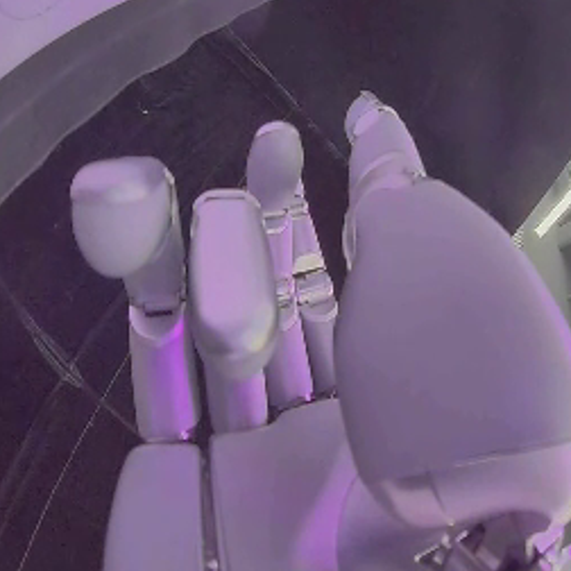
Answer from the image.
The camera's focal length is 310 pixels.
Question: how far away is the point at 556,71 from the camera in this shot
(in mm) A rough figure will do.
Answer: The camera sees the point at 556,71 at a depth of 676 millimetres.

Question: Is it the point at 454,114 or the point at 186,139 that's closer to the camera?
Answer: Between the point at 454,114 and the point at 186,139, the one closer to the camera is the point at 186,139.

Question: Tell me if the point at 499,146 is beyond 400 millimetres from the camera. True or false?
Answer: true

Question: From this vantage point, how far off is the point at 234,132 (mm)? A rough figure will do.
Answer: Relative to the camera, the point at 234,132 sits at a depth of 800 millimetres.

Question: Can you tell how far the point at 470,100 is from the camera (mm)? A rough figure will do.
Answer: Seen from the camera, the point at 470,100 lies at a depth of 823 millimetres.

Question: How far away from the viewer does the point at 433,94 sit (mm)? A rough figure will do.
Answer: The point at 433,94 has a depth from the camera of 840 millimetres.

